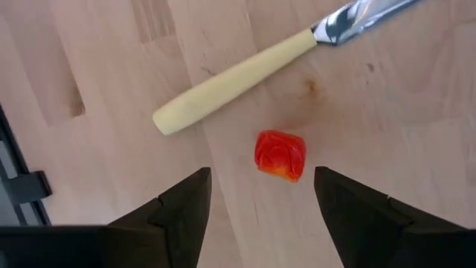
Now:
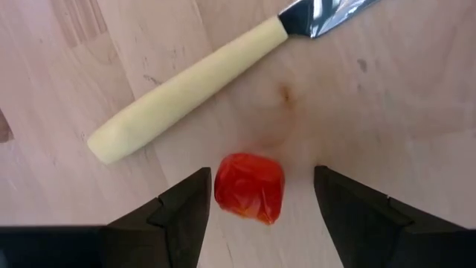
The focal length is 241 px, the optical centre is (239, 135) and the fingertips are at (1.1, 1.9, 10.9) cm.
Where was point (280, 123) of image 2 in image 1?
[305, 108]
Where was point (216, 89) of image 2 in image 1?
[257, 81]
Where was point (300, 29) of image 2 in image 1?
[326, 38]
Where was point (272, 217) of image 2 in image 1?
[297, 175]
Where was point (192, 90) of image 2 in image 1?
[241, 80]
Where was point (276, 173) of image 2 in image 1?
[300, 145]
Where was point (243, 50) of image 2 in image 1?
[282, 52]
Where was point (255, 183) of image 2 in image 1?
[285, 150]
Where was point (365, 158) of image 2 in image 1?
[369, 139]
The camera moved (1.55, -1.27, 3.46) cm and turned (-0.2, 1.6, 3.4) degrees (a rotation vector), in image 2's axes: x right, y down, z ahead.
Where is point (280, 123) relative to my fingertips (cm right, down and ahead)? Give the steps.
In image 1: (305, 108)
Lens distortion: small
Corrected for the turn = (305, 108) rotated by (0.2, -1.6, -3.4) degrees = (296, 104)
Shift in y = 104 - 123 = -19 px
Pixels from centre = 104 - 135 = -31 px
Depth = (focal length * move down - pixels from centre * move ahead) / shift = (241 * (-1.27) - (-31) * 3.46) / (-19) = (-306.07 - (-107.26)) / (-19) = -198.81 / (-19) = 10.5 cm
Right of the camera = (x - centre x) * depth / focal length = (280 - 239) * 10.5 / 241 = 1.8 cm
Down from the camera = (y - centre y) * depth / focal length = (123 - 135) * 10.5 / 241 = -0.5 cm
From the fingertips = (right, down, depth) - fingertips = (1.8, -0.5, 10.5) - (1.1, 1.9, 10.9) = (0.7, -2.4, -0.4) cm
Would closing now pinch that exact spot? no
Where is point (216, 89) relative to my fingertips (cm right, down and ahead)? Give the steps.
In image 1: (257, 81)
Lens distortion: small
Corrected for the turn = (257, 81) rotated by (0.2, -1.6, -3.4) degrees = (247, 79)
Shift in x = 247 - 216 = 31 px
Pixels from centre = 247 - 239 = 8 px
Depth = (focal length * move right - pixels from centre * move ahead) / shift = (241 * 1.55 - 8 * 3.46) / 31 = (373.55 - 27.68) / 31 = 345.87 / 31 = 11.2 cm
Right of the camera = (x - centre x) * depth / focal length = (216 - 239) * 11.2 / 241 = -1.1 cm
Down from the camera = (y - centre y) * depth / focal length = (89 - 135) * 11.2 / 241 = -2.1 cm
From the fingertips = (right, down, depth) - fingertips = (-1.1, -2.1, 11.2) - (1.1, 1.9, 10.9) = (-2.2, -4.0, 0.3) cm
Would closing now pinch that exact spot? no
